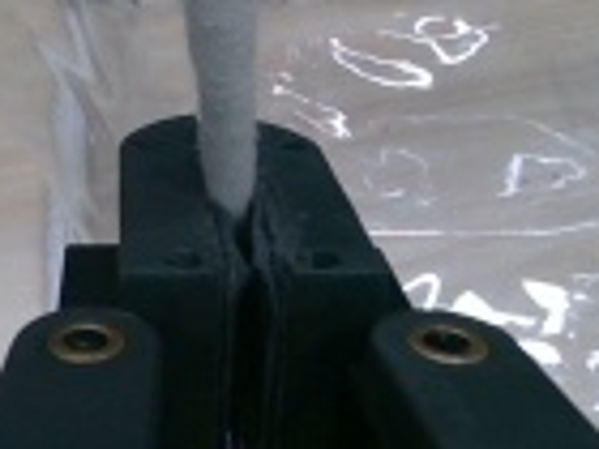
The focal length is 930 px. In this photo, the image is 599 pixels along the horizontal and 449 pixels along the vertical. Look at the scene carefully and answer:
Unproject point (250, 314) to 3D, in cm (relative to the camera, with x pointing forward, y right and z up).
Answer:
(8.8, -0.5, -0.8)

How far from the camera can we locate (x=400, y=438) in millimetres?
72

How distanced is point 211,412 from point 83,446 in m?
0.023

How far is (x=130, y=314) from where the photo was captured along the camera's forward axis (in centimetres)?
7.6

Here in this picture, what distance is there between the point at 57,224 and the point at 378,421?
178mm

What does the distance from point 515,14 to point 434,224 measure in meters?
0.086

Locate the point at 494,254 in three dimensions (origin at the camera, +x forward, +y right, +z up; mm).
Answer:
(245, 47, -7)

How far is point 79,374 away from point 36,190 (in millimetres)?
189

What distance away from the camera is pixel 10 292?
0.229 metres

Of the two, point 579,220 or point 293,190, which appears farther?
point 579,220

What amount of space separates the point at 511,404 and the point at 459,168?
0.632ft

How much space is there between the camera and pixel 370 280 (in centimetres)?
8.3

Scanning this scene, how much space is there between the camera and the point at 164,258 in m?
0.082

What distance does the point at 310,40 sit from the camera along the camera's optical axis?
0.936 feet

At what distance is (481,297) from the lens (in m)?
0.238

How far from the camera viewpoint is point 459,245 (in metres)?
0.246

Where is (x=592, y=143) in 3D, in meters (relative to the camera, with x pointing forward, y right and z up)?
(0.268, 0.078, 0.023)

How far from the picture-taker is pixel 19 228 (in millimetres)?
240

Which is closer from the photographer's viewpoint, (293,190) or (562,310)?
(293,190)

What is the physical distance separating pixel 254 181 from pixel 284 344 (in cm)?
2.1
